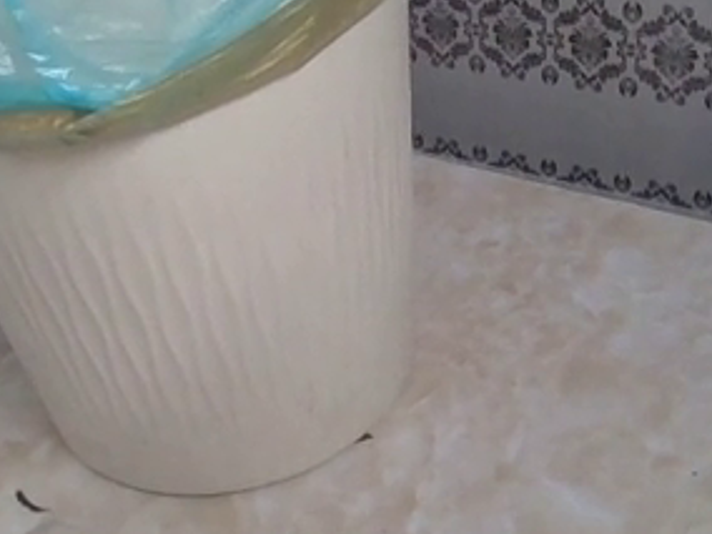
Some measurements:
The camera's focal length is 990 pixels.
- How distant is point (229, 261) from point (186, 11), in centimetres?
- 11.1 centimetres
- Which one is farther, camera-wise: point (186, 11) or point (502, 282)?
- point (502, 282)
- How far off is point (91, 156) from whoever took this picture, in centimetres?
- 35.5 centimetres
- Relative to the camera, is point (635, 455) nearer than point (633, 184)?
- yes
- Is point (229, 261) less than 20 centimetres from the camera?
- no
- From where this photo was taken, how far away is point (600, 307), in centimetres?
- 58.8 centimetres
